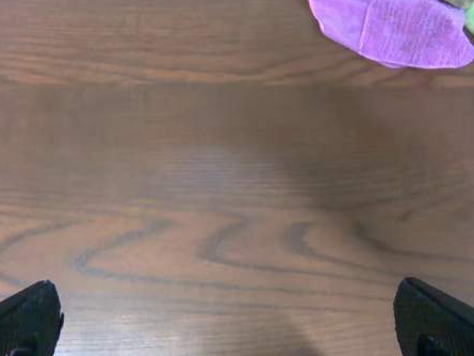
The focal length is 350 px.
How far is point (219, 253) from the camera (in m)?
0.376
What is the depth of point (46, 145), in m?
0.413
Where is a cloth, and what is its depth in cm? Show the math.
Pixel: (395, 26)
Endpoints: (322, 29), (461, 29)
Apparent size = 461 - 322 = 139 px
Real size ~ 16.1 cm
Distance from the camera = focal length * real size / apparent size = 350 * 16.1 / 139 = 40.5 cm
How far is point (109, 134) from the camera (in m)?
0.419
